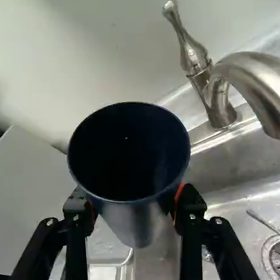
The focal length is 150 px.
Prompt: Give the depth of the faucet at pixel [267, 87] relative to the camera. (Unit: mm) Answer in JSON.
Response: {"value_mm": 128}

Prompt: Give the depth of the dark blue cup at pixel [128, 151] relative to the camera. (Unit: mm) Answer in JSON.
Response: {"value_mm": 151}

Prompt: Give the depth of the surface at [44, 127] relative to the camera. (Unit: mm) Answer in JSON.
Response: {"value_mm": 536}

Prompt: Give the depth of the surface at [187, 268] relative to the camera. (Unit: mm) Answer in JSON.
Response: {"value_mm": 85}

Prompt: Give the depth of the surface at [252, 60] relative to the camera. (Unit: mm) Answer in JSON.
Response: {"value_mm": 146}

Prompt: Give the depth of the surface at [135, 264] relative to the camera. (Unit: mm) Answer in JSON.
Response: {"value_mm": 306}

